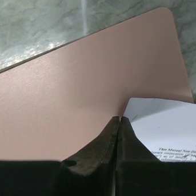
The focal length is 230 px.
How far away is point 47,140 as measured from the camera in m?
0.171

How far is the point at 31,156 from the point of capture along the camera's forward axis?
18.2 centimetres

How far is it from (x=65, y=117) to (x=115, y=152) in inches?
2.85

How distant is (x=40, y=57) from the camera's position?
130mm

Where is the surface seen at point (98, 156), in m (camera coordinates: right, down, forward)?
(0.000, 0.021, 0.083)

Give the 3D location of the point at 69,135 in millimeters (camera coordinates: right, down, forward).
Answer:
(-20, 27, 168)

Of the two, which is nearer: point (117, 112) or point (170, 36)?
point (170, 36)

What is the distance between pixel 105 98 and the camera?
148mm

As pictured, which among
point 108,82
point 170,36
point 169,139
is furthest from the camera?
point 169,139

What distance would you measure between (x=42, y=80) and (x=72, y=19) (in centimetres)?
4.2

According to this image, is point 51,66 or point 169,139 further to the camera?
point 169,139

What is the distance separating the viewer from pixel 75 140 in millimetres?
172

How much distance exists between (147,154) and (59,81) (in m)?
0.077

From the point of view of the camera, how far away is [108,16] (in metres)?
0.116

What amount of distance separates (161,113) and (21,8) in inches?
4.20

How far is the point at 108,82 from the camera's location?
0.459ft

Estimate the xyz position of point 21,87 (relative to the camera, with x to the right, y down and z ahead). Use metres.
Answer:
(-0.046, -0.006, 0.143)

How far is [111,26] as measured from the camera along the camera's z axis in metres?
0.118

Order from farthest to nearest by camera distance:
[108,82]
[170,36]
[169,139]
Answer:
[169,139] → [108,82] → [170,36]

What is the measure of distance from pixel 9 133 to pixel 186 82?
126 millimetres

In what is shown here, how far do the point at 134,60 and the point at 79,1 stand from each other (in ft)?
0.143

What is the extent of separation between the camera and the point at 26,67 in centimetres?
13.4
